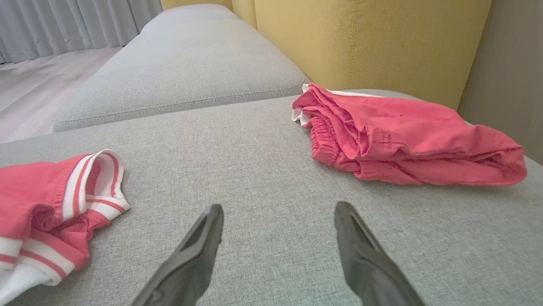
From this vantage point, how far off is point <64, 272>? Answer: 15.2 cm.
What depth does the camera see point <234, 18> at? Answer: 153.7 cm.
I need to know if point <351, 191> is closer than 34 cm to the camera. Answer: Yes.
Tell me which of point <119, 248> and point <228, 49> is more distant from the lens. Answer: Point <228, 49>.
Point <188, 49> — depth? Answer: 78.2 cm.
